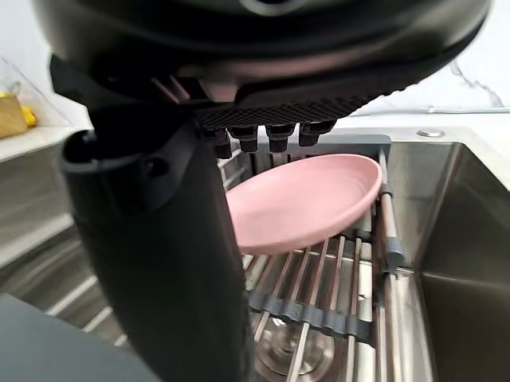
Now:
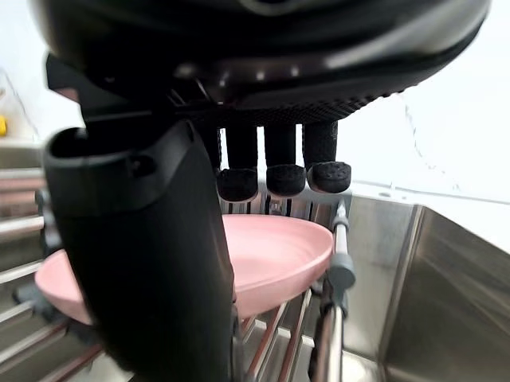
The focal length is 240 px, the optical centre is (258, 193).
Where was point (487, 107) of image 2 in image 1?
out of view
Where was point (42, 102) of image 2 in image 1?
hidden
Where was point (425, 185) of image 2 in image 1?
[466, 104]
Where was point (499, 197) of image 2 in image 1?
out of view
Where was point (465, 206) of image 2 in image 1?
[506, 120]
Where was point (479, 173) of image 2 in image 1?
out of view
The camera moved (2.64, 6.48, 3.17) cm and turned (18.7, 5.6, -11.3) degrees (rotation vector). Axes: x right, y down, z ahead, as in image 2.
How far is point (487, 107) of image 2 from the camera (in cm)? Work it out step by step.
Match in image 1: out of view, so can't triangulate
Estimated depth ≈ 34.9 cm
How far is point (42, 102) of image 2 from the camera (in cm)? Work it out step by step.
Match in image 1: hidden, so can't triangulate
Estimated depth ≈ 63.9 cm
